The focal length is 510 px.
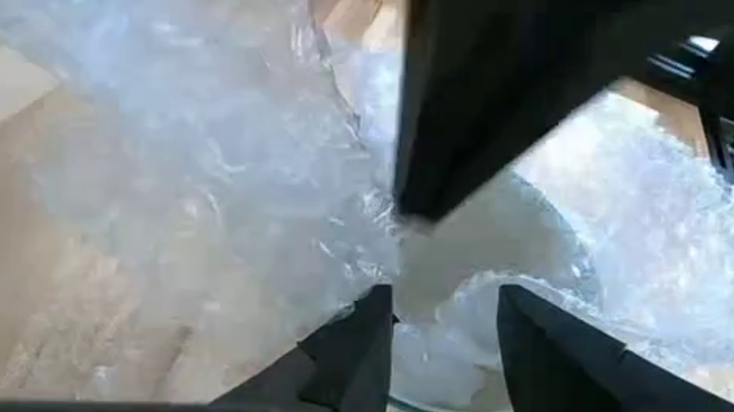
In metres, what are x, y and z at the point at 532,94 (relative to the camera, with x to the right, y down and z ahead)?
(0.034, -0.023, 0.104)

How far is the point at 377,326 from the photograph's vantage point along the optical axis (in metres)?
0.083

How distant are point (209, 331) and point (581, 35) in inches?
6.90

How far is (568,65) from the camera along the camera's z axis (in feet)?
0.322

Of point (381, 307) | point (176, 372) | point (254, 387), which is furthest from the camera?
point (176, 372)

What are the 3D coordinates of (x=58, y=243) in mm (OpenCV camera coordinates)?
(-130, 16, 222)

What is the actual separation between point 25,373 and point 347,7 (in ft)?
1.019

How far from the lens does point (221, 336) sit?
8.11 inches

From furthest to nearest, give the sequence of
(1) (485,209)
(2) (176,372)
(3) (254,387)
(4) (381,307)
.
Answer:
(2) (176,372), (1) (485,209), (4) (381,307), (3) (254,387)

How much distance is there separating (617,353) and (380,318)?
0.038 meters

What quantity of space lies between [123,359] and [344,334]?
0.154 meters

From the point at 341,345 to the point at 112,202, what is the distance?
0.190 meters

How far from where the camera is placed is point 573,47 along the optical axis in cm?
9.6

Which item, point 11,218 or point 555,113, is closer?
point 555,113

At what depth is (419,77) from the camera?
0.109m

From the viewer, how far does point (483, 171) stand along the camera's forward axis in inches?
4.62

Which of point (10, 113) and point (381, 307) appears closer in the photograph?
point (381, 307)

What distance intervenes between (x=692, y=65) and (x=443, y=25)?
392 mm

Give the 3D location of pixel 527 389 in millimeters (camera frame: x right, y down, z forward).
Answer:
(27, 31, 84)

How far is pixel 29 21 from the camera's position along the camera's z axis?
11.07 inches

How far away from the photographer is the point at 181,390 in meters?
0.193

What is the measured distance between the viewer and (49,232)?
22.4 centimetres

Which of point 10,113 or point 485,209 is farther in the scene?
point 10,113
